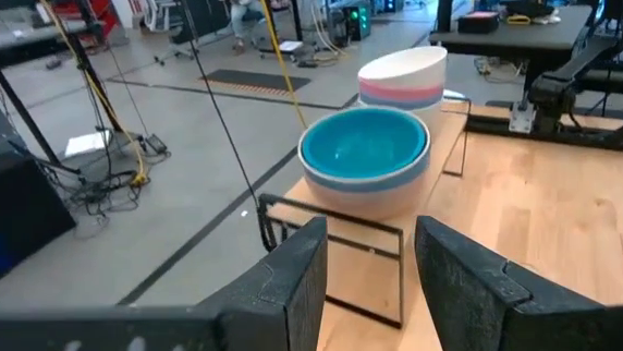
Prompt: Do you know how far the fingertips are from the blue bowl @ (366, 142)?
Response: 38.7 cm

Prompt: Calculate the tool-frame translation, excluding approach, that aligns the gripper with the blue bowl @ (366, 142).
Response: right by 1.7 cm, down by 7.4 cm

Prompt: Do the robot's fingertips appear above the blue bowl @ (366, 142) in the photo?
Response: no

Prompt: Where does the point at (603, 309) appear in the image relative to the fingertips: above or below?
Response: below

